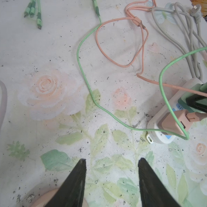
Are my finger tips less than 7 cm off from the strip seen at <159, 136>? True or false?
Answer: false
